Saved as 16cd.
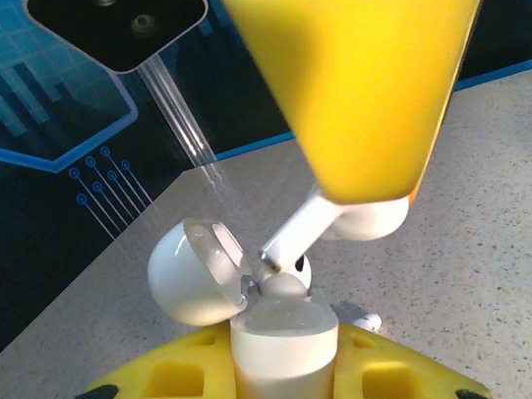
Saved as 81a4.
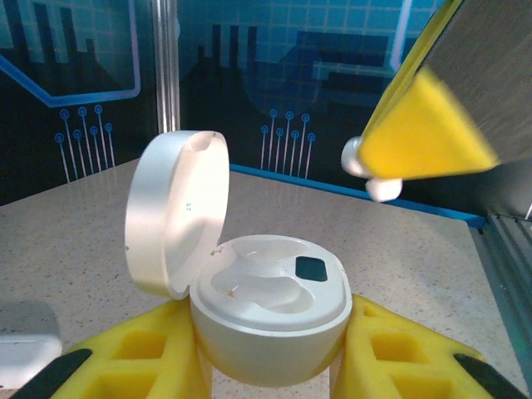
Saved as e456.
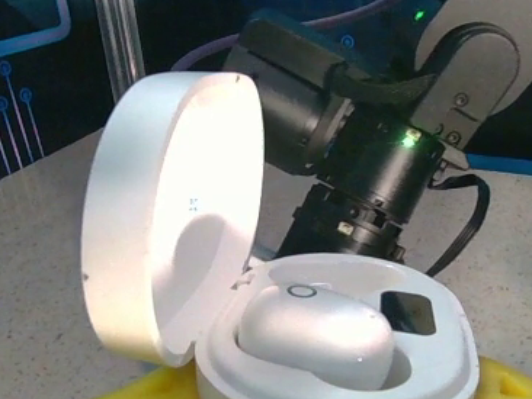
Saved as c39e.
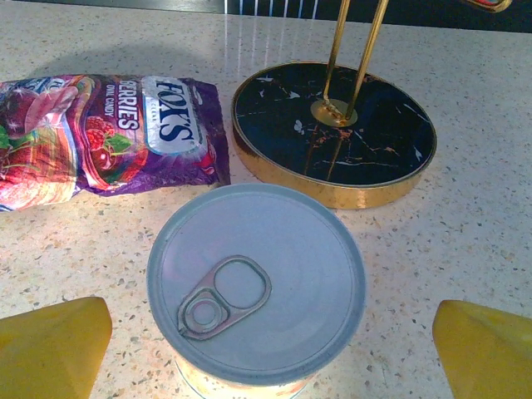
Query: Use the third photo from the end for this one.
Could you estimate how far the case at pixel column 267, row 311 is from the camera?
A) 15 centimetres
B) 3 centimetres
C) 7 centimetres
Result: C)
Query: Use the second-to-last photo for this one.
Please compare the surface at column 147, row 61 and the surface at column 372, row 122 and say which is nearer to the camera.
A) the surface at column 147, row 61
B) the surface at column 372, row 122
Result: B)
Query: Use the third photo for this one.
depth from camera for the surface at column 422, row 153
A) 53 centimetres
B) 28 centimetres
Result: B)
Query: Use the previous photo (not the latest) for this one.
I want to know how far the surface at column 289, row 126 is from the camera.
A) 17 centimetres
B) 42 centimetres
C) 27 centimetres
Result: C)
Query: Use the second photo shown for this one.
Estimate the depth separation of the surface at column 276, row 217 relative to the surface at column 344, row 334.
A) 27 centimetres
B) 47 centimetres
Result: B)
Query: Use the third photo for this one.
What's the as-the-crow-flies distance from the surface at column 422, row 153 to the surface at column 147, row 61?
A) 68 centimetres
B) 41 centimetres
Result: A)
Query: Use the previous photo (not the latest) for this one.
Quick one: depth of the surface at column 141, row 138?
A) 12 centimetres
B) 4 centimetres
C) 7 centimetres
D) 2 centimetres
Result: C)
